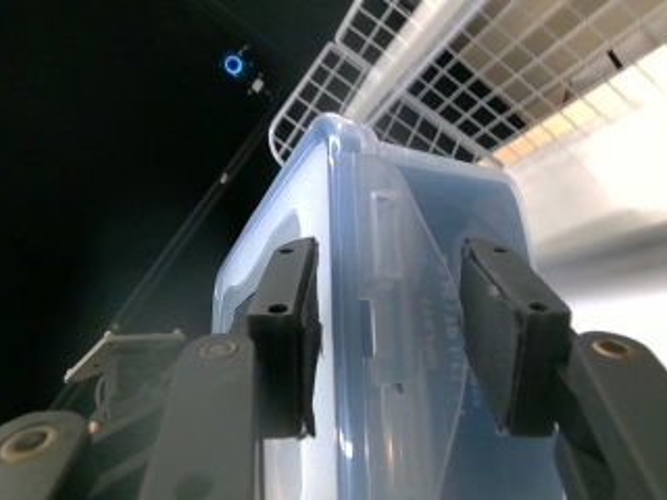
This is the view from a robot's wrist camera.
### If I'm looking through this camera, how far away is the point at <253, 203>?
1.48 m

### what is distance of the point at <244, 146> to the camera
1.51 m

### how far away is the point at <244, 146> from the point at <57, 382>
0.86 m

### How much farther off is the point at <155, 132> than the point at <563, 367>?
1.35 m

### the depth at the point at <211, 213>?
1.43 m

